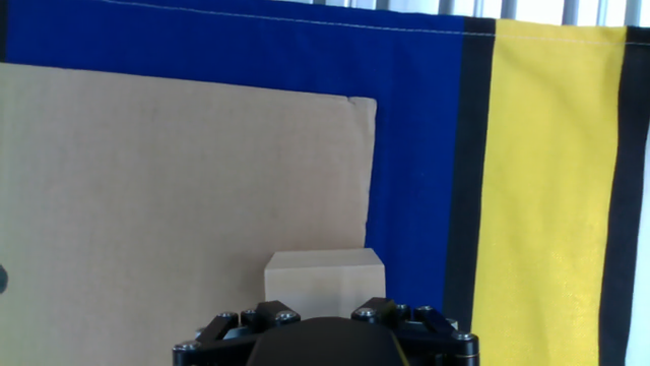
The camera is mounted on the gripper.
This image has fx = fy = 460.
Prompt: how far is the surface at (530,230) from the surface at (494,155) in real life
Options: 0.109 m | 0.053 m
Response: 0.053 m

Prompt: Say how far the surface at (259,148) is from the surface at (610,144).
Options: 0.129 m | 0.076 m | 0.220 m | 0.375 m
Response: 0.220 m

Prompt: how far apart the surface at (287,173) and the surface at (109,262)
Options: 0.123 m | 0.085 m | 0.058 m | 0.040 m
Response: 0.123 m

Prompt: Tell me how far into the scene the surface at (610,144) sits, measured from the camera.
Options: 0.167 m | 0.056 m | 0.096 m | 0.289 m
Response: 0.289 m

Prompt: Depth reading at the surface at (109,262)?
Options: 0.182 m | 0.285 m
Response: 0.285 m

